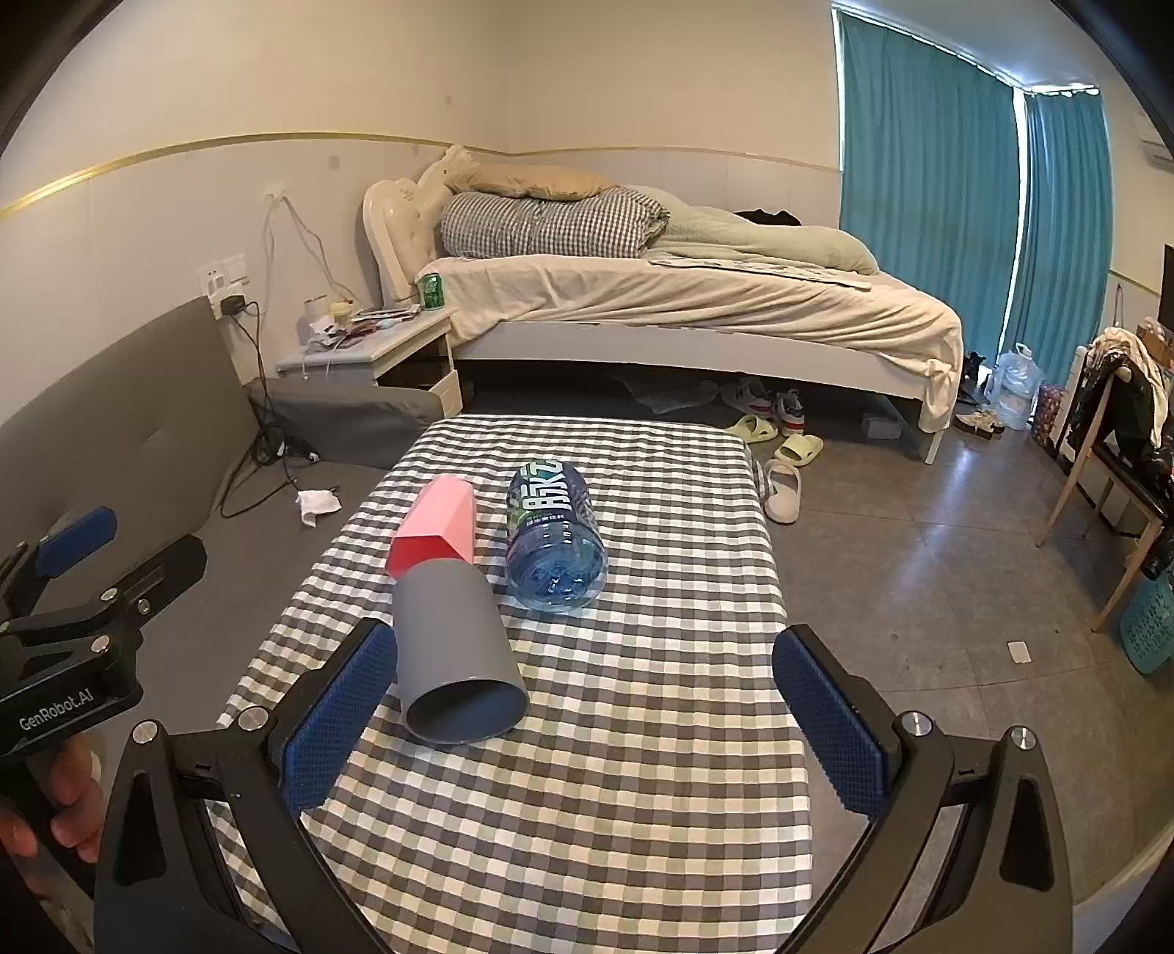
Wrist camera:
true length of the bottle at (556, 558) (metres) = 0.116
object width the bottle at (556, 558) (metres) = 0.061
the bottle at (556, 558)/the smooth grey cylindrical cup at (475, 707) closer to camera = smooth grey cylindrical cup
